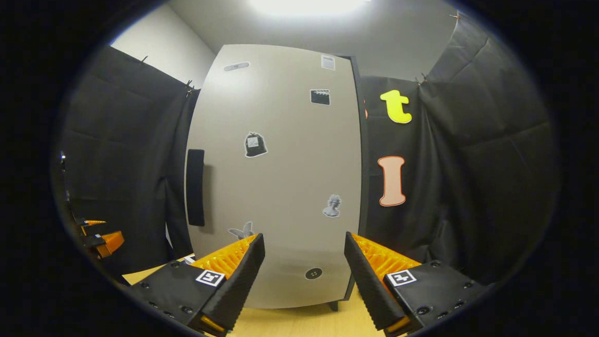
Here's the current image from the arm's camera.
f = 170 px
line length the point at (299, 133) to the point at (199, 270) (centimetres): 29
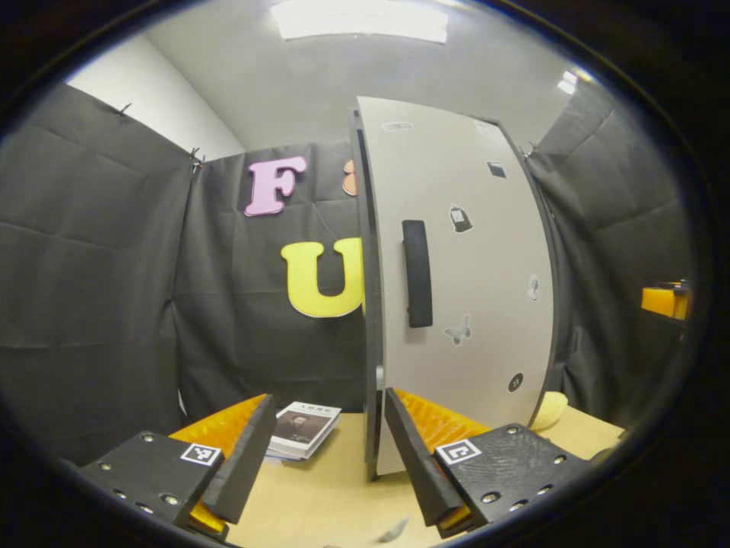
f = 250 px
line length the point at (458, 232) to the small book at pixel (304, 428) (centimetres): 64
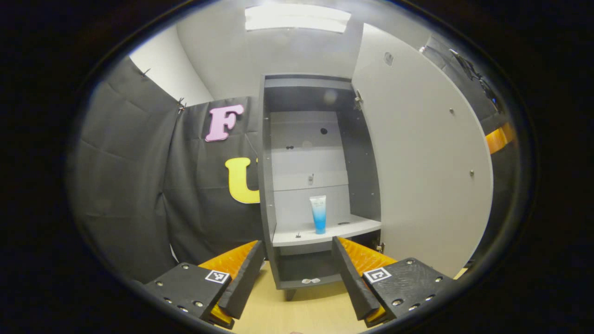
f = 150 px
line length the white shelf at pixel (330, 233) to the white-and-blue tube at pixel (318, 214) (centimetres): 8
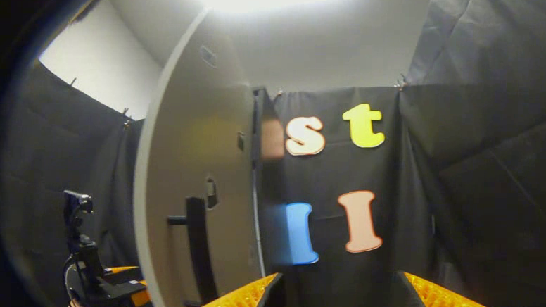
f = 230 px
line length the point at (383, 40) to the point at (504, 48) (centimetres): 130
